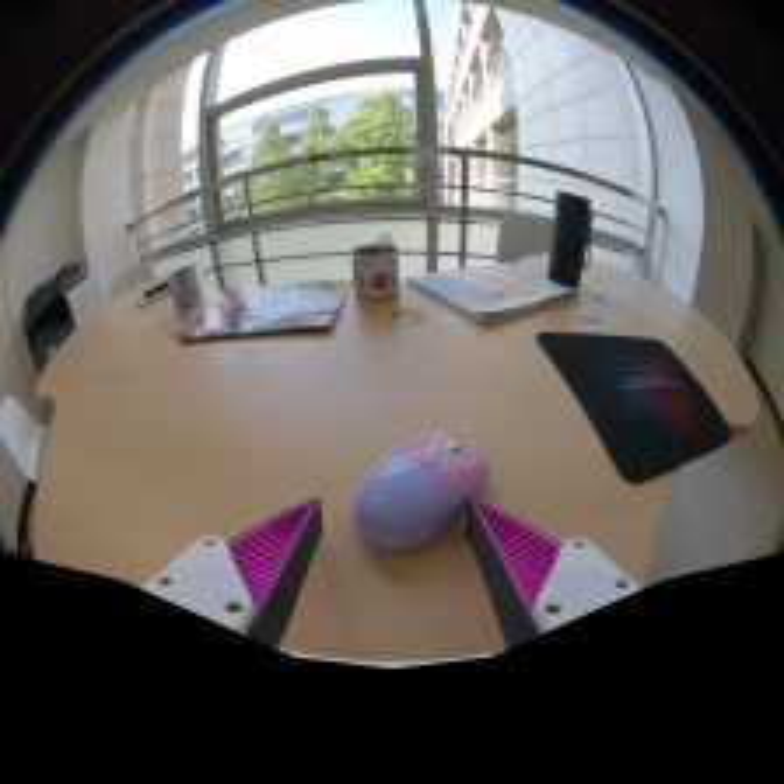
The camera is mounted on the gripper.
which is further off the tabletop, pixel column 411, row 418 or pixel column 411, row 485 pixel column 411, row 485
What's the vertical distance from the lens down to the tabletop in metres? 0.196 meters
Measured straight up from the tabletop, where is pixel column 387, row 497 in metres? 0.041 meters
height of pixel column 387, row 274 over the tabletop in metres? 0.051 meters
